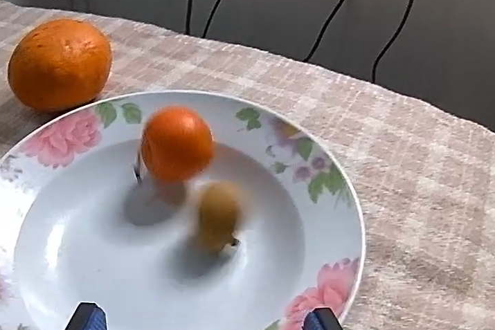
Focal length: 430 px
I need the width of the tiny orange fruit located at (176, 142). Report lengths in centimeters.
3.5 centimeters
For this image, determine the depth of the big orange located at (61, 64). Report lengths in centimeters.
24.2 centimeters
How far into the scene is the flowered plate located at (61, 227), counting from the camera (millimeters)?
201 millimeters
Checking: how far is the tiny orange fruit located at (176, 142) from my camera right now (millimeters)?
195 millimeters
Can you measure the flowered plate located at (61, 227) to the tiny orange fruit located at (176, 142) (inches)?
2.7 inches
